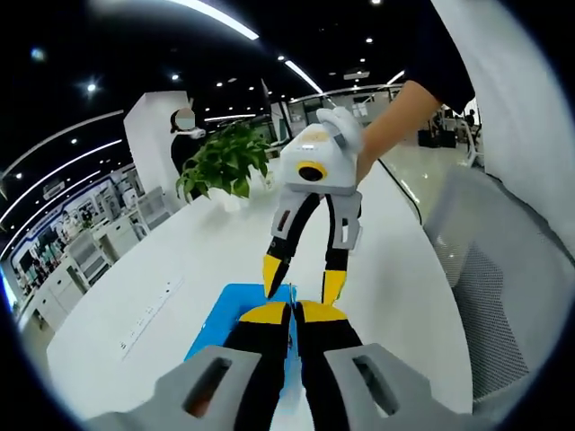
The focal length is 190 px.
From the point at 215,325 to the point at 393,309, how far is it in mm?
264

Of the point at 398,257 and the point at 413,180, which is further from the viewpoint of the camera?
the point at 413,180

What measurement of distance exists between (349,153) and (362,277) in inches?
8.78

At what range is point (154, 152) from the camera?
2356 millimetres

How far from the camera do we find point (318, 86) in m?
4.741

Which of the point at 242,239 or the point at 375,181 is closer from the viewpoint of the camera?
the point at 242,239

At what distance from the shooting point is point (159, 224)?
2.094 meters

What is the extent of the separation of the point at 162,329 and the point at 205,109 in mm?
5250

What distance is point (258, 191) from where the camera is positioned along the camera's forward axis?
3.019ft

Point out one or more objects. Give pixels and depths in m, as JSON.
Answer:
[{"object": "potted plant", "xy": [220, 162], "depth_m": 0.601}]

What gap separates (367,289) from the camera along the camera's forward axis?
274mm

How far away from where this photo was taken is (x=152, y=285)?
40.5 centimetres

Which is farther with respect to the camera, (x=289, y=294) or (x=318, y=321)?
(x=289, y=294)

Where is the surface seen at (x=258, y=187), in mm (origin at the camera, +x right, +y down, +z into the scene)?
(-178, -156, 1001)

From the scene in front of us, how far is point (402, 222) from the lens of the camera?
1.321 feet

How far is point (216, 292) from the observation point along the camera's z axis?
0.352 meters

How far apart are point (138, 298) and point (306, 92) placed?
6284 millimetres

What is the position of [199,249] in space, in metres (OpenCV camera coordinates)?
(-0.287, 0.103, 0.540)
